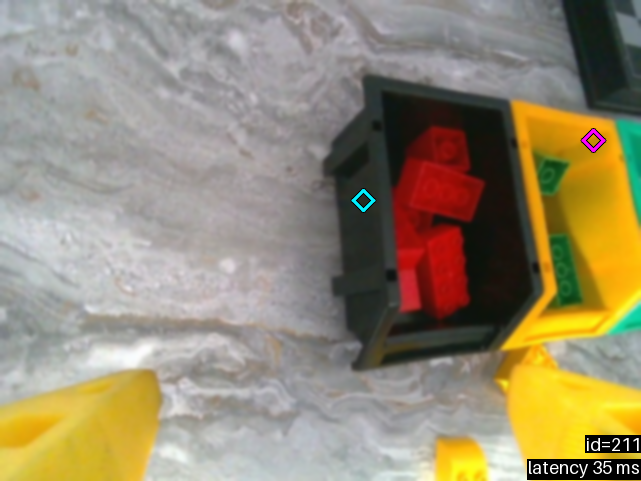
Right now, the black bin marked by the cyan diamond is 0.174 metres from the gripper tips.
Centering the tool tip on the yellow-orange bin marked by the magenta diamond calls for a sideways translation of 0.225 metres to the right.
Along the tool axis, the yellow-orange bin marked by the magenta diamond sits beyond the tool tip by 0.271 metres.
